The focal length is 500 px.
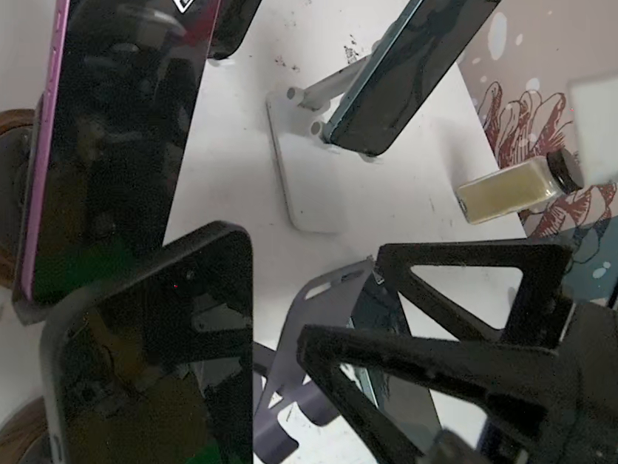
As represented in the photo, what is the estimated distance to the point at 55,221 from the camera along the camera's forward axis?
18.0 centimetres

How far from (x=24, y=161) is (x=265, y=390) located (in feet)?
0.50

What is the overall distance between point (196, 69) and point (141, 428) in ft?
0.44

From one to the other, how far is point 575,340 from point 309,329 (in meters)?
0.08

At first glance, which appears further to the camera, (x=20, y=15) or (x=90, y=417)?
(x=20, y=15)

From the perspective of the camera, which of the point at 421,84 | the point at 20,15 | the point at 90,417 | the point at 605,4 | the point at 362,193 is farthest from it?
the point at 605,4

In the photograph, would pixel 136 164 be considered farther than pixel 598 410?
Yes

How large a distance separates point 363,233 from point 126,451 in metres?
0.34

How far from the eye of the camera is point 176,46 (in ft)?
0.62

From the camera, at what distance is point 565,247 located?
0.804ft

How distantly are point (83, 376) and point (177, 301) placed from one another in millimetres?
31

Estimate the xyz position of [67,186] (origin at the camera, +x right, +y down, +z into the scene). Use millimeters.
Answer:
(-93, -16, 176)

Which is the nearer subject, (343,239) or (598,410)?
(598,410)

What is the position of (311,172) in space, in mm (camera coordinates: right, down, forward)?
(-1, -46, 419)

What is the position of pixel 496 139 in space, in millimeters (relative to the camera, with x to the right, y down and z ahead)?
(266, -135, 830)

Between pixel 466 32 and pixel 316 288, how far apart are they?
23.3 centimetres

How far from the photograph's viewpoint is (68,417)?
0.11 m

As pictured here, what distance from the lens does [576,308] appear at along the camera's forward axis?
196mm

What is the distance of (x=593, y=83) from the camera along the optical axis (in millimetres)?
167

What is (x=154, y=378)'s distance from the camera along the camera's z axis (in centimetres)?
13.4

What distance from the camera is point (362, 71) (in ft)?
1.14

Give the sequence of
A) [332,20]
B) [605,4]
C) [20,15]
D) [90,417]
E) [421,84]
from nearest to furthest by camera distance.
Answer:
[90,417] < [20,15] < [421,84] < [332,20] < [605,4]

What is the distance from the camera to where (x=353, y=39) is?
1.852 ft
